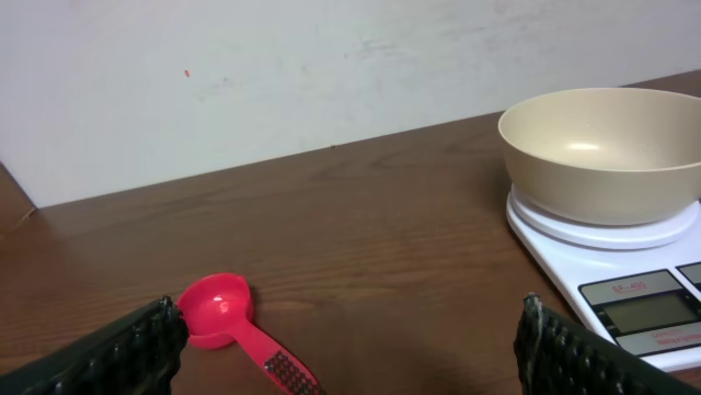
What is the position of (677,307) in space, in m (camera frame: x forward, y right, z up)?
(0.233, 0.214, -0.072)

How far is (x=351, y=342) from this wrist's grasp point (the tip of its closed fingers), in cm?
20.0

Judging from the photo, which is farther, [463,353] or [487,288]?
[487,288]

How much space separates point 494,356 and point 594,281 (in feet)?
0.30

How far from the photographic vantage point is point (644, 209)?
0.812 ft

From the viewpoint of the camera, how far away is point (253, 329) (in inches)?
11.09

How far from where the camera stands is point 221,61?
0.53 meters

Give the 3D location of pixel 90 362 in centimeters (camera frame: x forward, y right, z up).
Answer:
(6.5, -4.9, -3.0)

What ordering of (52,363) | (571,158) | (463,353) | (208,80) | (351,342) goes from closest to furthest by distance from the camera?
(52,363) → (463,353) → (351,342) → (571,158) → (208,80)

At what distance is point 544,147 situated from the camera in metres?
0.37

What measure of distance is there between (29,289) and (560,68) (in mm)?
811

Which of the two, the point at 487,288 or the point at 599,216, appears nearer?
the point at 599,216

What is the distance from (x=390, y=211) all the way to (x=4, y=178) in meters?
0.64

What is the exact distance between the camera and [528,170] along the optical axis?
0.28 metres

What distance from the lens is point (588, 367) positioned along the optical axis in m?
0.07

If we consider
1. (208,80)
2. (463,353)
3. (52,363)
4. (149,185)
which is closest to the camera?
(52,363)

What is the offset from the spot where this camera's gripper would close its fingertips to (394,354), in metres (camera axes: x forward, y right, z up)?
(0.167, 0.031, -0.082)

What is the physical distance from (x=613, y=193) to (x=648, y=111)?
0.14m

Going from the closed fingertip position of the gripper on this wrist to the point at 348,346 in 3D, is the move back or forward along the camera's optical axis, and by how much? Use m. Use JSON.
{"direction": "forward", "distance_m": 0.181}

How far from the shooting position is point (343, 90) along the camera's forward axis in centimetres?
56.5

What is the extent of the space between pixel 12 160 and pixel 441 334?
2.338 ft

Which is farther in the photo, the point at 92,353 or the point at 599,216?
the point at 599,216

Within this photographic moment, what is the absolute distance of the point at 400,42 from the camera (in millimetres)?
535

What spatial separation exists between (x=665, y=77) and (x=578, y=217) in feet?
1.76

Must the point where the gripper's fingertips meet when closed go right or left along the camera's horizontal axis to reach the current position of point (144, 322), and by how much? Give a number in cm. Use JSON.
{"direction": "left", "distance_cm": 4.7}

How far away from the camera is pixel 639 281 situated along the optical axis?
0.824 feet

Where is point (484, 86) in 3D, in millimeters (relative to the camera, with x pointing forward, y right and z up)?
(583, 215, 184)
